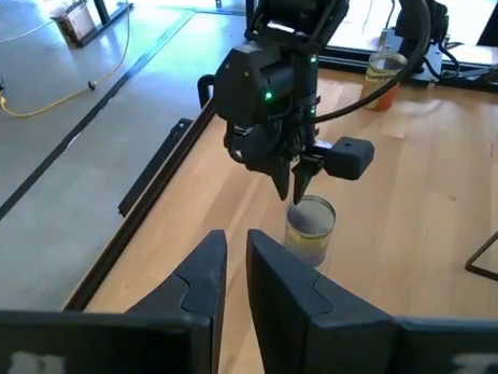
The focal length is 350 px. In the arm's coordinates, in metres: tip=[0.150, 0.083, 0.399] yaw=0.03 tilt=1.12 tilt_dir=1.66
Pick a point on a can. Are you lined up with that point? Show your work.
Can: pixel (311, 217)
Going straight down, the gripper lands: below the picture
Offset right in the picture ~ 0.104 m
Offset up in the picture ~ 0.227 m
Picture right, in the arm's axes = (cos(yaw), sin(yaw)) = (cos(0.03), sin(0.03)) = (1.000, 0.030)
Picture up, in the arm's axes = (-sin(yaw), cos(yaw)) = (-0.030, 1.000)
Move = offset right * picture right + offset up * picture up = 0.104 * (1.000, 0.030) + 0.227 * (-0.030, 1.000) = (0.097, 0.230) m
Goal = tip + move = (0.150, 0.083) + (0.097, 0.230) = (0.247, 0.313) m
Length of the move = sqrt(0.097**2 + 0.230**2) = 0.250 m
Lined up (within 0.02 m)? 0.250 >= 0.02, so no
